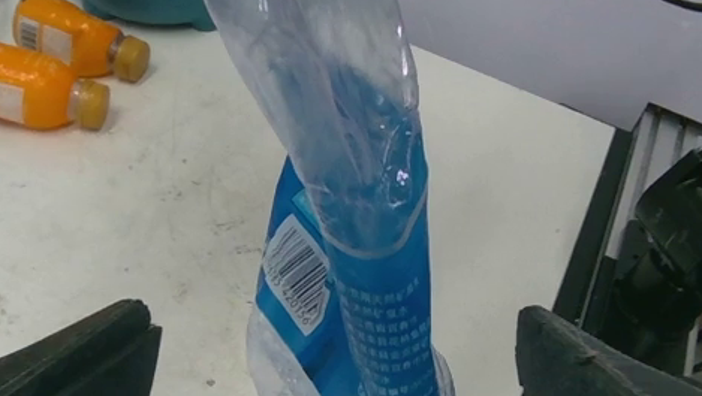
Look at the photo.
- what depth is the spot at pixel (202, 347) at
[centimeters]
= 44.8
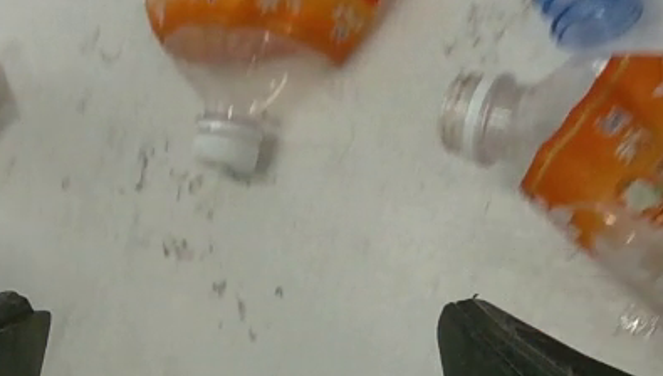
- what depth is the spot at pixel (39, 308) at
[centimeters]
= 39.0
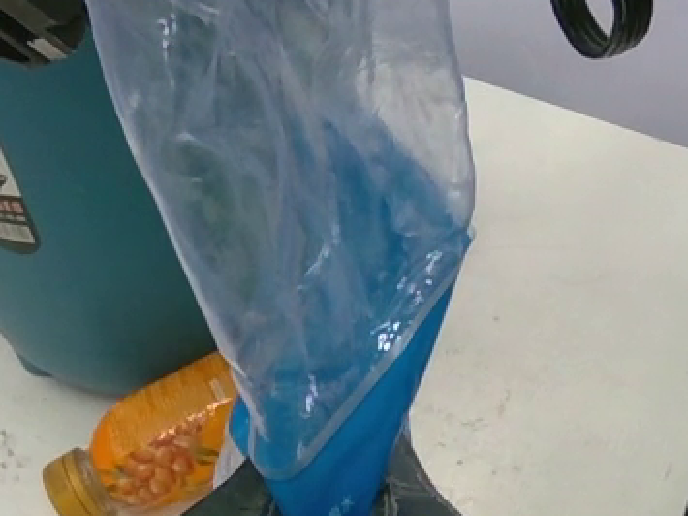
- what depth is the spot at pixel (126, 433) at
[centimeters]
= 41.4
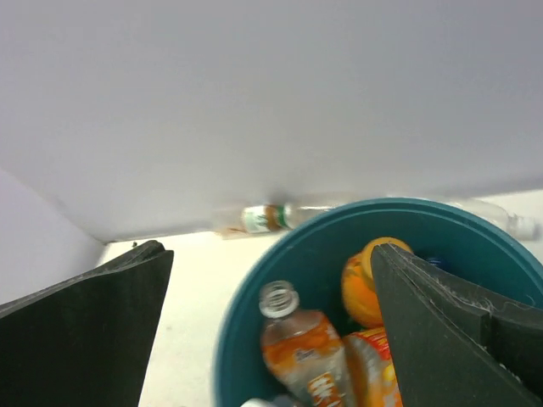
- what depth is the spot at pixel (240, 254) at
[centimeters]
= 74.0
